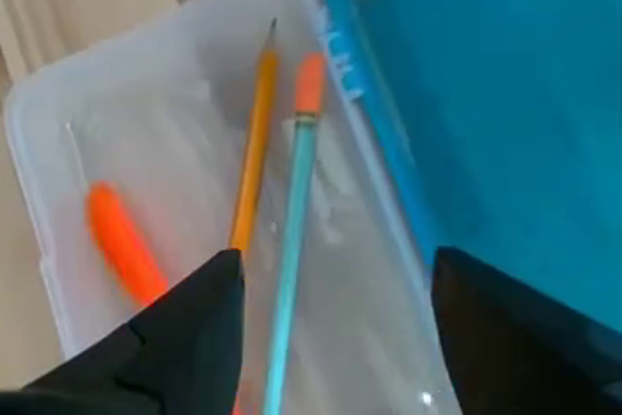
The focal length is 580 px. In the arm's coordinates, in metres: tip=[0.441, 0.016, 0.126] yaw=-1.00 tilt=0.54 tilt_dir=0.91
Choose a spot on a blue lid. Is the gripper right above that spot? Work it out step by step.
Blue lid: pixel (555, 23)
Where the gripper would land: (380, 264)
Gap right in the image ~ 0.074 m
Gap up in the image ~ 0.097 m
Image right, in the arm's axes = (cos(yaw), sin(yaw)) = (cos(-1.00), sin(-1.00)) = (0.540, -0.841)
Image up, in the arm's axes = (-sin(yaw), cos(yaw)) = (0.841, 0.540)
Move = gap right * image right + gap up * image up = 0.074 * (0.540, -0.841) + 0.097 * (0.841, 0.540) = (0.122, -0.010) m
New position = tip + move = (0.441, 0.016) + (0.122, -0.010) = (0.563, 0.006) m
Distance to move = sqrt(0.122**2 + (-0.010)**2) = 0.122 m
Lined up (within 0.02 m)? 0.122 >= 0.02, so no
